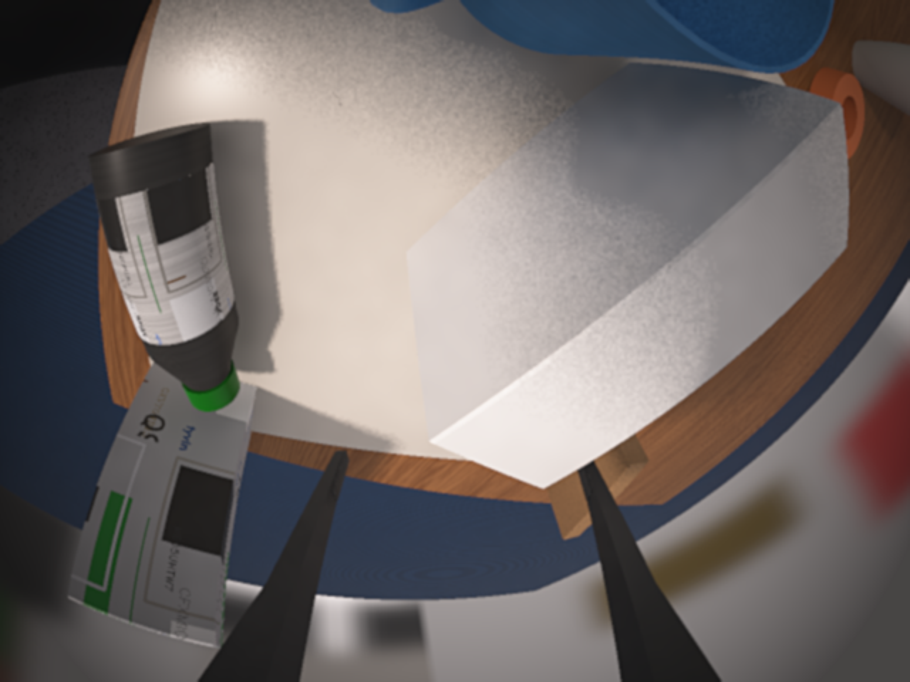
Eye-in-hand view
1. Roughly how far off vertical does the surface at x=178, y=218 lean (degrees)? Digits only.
40
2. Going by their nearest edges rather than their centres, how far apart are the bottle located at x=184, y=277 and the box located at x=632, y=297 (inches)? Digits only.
3.0
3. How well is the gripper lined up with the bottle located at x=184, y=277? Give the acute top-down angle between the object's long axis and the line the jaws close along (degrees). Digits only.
81
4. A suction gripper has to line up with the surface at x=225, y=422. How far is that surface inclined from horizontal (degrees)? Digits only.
90
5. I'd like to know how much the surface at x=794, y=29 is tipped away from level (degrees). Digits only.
90
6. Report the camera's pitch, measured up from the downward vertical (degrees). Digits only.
41
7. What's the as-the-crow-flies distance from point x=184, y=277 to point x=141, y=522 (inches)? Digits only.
4.3
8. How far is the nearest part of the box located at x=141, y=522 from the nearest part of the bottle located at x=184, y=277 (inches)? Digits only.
0.4
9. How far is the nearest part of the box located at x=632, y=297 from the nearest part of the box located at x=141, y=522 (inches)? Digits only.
4.8
